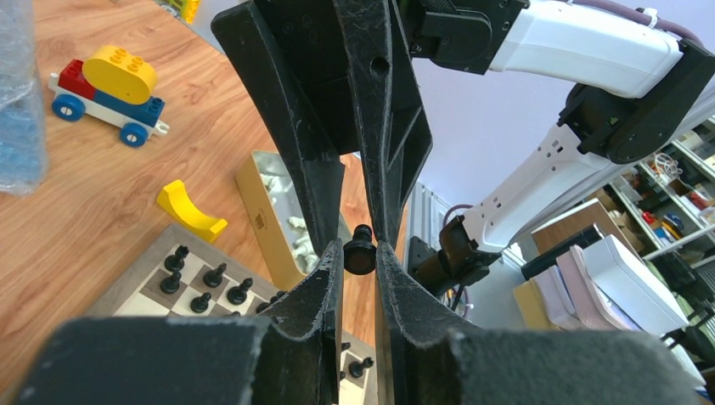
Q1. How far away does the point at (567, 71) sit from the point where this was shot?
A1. Roughly 31.3 cm

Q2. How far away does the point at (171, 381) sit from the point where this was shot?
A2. Roughly 3.1 cm

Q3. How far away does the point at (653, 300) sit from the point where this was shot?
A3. Roughly 66.8 cm

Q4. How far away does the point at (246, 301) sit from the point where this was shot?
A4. Roughly 37.8 cm

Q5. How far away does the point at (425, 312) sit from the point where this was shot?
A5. Roughly 7.8 cm

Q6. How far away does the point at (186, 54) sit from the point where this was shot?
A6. Roughly 61.2 cm

